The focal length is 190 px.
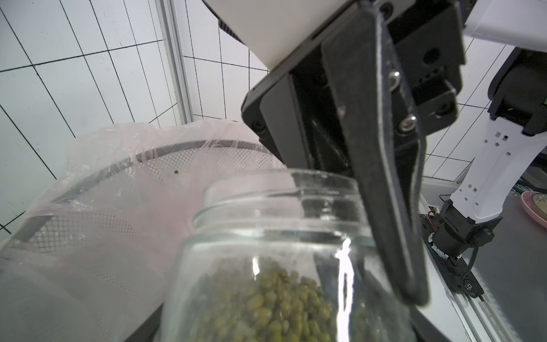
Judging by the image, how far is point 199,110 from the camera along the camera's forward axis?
64.4 centimetres

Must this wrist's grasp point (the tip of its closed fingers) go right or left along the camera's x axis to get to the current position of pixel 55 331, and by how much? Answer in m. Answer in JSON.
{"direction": "left", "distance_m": 0.134}

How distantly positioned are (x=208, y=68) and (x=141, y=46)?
167 millimetres

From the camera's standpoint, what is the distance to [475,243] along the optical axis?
39.9 centimetres

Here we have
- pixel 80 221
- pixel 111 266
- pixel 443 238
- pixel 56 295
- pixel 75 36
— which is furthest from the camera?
pixel 443 238

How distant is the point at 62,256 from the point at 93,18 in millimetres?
398

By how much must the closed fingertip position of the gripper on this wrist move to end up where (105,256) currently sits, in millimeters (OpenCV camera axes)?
(-147, 15, 63)

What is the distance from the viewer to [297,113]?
0.075m

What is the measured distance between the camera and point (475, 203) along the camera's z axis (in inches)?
14.45

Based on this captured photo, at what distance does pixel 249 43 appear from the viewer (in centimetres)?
8.5

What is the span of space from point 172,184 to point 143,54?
1.342 ft

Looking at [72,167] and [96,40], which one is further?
[96,40]

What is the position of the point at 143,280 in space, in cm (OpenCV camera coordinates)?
(-15.5, 11.2, 21.3)

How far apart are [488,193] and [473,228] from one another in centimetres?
8.7

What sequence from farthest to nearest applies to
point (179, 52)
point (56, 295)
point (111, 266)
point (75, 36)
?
point (179, 52)
point (75, 36)
point (111, 266)
point (56, 295)

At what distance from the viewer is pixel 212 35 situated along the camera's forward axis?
51.3 cm

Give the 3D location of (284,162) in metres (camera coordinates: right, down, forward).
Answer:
(0.001, -0.004, 0.079)

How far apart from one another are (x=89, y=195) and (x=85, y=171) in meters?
0.017

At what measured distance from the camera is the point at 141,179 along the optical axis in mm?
181

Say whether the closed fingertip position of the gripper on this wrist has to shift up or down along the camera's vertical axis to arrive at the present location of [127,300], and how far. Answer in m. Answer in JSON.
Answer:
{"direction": "down", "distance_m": 0.068}

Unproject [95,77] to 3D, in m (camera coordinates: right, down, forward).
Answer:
(-0.336, -0.158, 0.343)

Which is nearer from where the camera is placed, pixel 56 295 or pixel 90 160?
pixel 56 295

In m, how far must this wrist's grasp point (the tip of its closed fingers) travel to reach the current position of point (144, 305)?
0.225

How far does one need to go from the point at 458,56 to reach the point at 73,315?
0.259m

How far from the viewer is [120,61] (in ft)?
1.274

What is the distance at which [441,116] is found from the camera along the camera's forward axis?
93mm

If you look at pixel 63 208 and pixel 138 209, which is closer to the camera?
pixel 63 208
